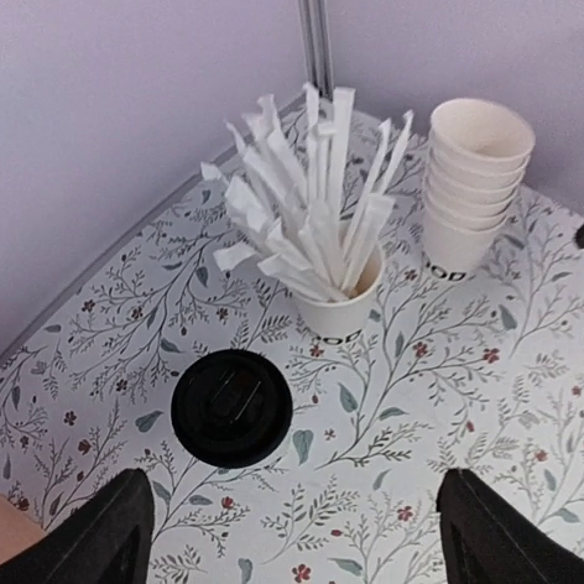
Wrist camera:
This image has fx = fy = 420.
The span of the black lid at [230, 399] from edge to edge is 85 mm.
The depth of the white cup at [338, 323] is 360 mm.
